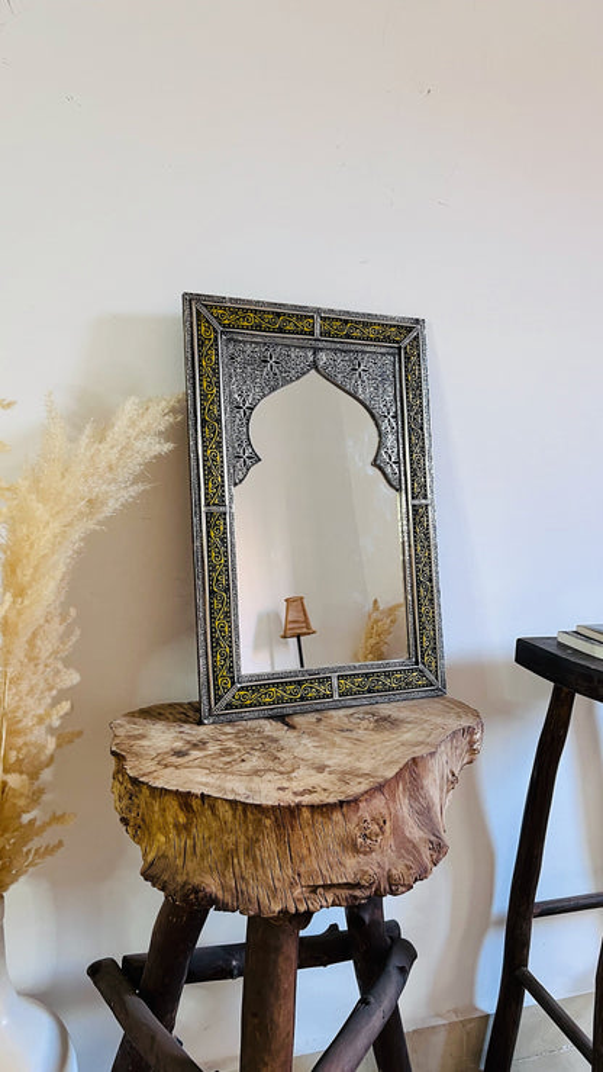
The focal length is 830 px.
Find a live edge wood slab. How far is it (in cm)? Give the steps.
Location: (292, 801)
Endpoints: (121, 815), (454, 784)
Apparent size = sqrt((454 - 121)^2 + (815 - 784)^2) = 334 px
Actual size: about 42.0 cm
Distance from the camera = focal length * actual size / apparent size = 830 * 42.0 / 334 = 104.4 cm
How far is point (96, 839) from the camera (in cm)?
146.3
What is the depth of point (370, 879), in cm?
100.0
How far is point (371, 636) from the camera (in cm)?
145.4
